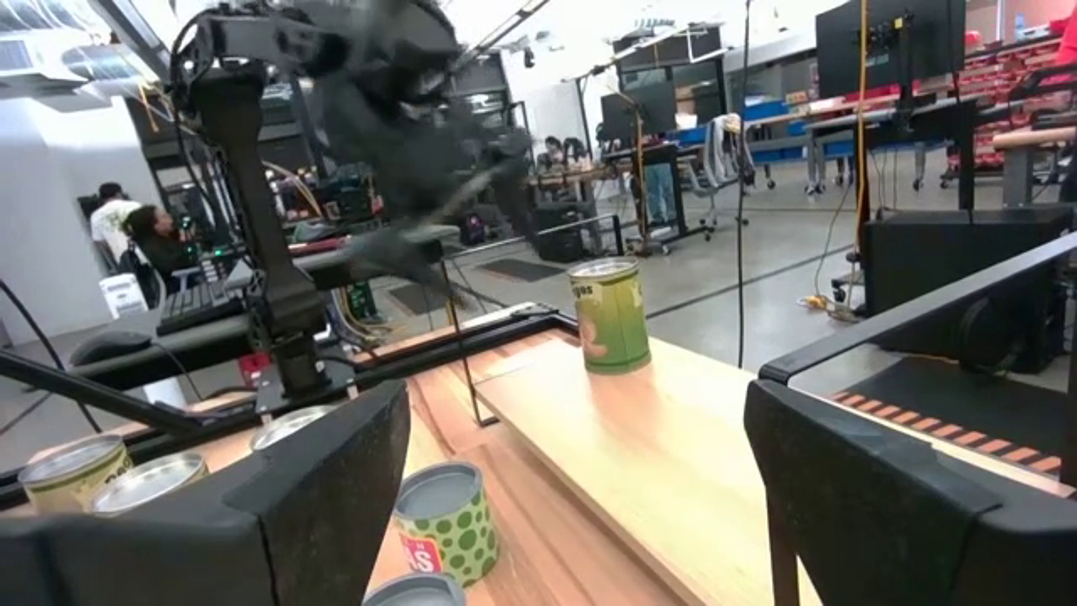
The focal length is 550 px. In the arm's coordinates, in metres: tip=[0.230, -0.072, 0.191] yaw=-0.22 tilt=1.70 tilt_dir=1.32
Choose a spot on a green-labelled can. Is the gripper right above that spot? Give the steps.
Green-labelled can: at (443, 510)
Going straight down, the gripper lands: below the image
Error right in the image ≈ -0.099 m
Error up in the image ≈ 0.215 m
Image right, in the arm's axes = (cos(yaw), sin(yaw)) = (cos(-0.22), sin(-0.22)) = (0.976, -0.218)
Image up, in the arm's axes = (-sin(yaw), cos(yaw)) = (0.218, 0.976)
Move = error right × image right + error up × image up = -0.099 × (0.976, -0.218) + 0.215 × (0.218, 0.976) = (-0.050, 0.231) m
Target = tip + move = (0.230, -0.072) + (-0.050, 0.231) = (0.180, 0.159) m
Distance to move = √((-0.050)² + 0.231²) = 0.236 m
Lined up (within 0.02 m)? 0.236 ≥ 0.02, so no
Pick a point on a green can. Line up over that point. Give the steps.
Green can: at (603, 278)
Going straight down, the gripper lands: below the image
Error right in the image ≈ 0.043 m
Error up in the image ≈ 0.389 m
Image right, in the arm's axes = (cos(yaw), sin(yaw)) = (cos(-0.22), sin(-0.22)) = (0.976, -0.218)
Image up, in the arm's axes = (-sin(yaw), cos(yaw)) = (0.218, 0.976)
Move = error right × image right + error up × image up = 0.043 × (0.976, -0.218) + 0.389 × (0.218, 0.976) = (0.127, 0.370) m
Target = tip + move = (0.230, -0.072) + (0.127, 0.370) = (0.357, 0.298) m
Distance to move = √(0.127² + 0.370²) = 0.391 m
Lined up before moving (within 0.02 m)? 0.391 ≥ 0.02, so no
